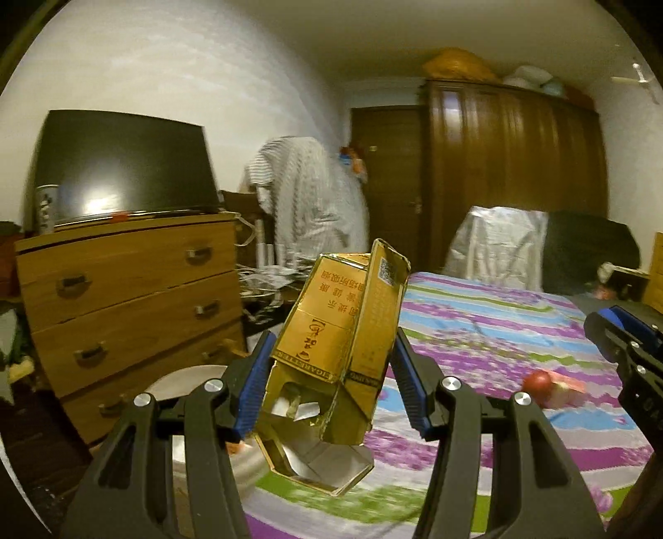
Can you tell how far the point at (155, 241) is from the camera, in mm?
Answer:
582 millimeters
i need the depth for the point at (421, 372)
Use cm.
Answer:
7.9 centimeters
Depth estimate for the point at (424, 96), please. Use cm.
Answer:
214.9 centimeters
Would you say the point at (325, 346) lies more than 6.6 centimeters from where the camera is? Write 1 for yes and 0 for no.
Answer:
1
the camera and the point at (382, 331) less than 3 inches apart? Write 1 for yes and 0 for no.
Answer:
0
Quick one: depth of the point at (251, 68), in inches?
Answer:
47.1 inches
